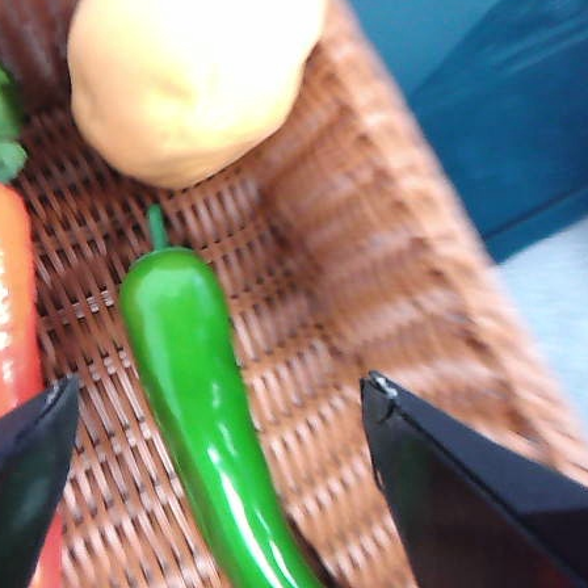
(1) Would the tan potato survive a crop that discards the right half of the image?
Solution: Yes
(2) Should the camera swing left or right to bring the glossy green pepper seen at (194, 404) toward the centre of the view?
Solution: Left
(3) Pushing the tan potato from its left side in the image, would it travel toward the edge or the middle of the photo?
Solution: The middle
